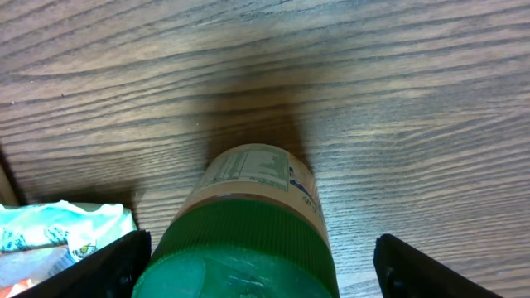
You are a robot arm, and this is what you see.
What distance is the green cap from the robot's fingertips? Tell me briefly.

2.8 centimeters from the fingertips.

